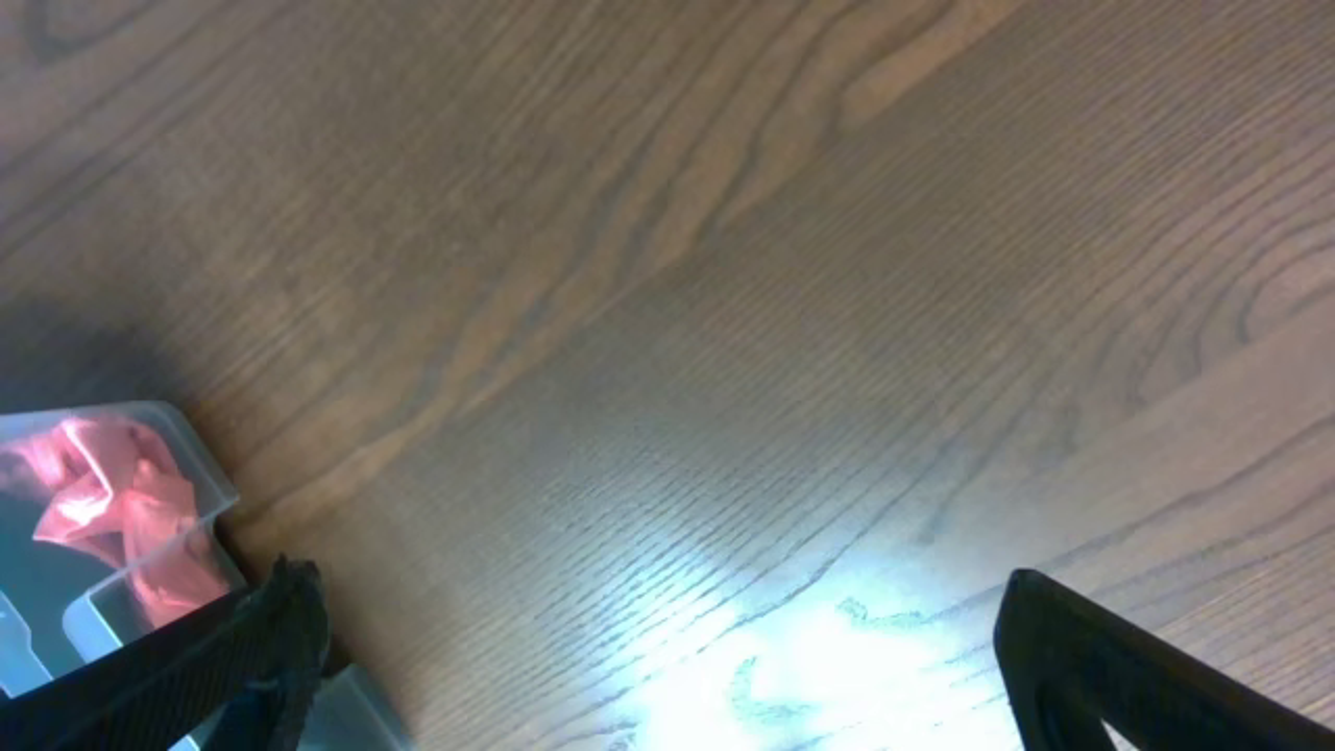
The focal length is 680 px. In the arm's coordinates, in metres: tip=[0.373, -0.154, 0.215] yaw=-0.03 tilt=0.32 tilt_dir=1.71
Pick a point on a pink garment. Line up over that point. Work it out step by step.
Pink garment: pixel (122, 501)
Spot straight below the gripper: (691, 395)
Gap right in the image ≈ -0.242 m
Gap up in the image ≈ -0.043 m
Image right, in the arm's axes = (cos(yaw), sin(yaw)) = (cos(-0.03), sin(-0.03)) = (1.000, -0.030)
Image up, in the arm's axes = (-sin(yaw), cos(yaw)) = (0.030, 1.000)
Move = gap right × image right + gap up × image up = -0.242 × (1.000, -0.030) + (-0.043) × (0.030, 1.000) = (-0.243, -0.036) m
Goal = tip + move = (0.373, -0.154) + (-0.243, -0.036) = (0.130, -0.190) m
Length of the move = √((-0.243)² + (-0.036)²) = 0.246 m
Lined up before moving (within 0.02 m)? 0.246 ≥ 0.02, so no
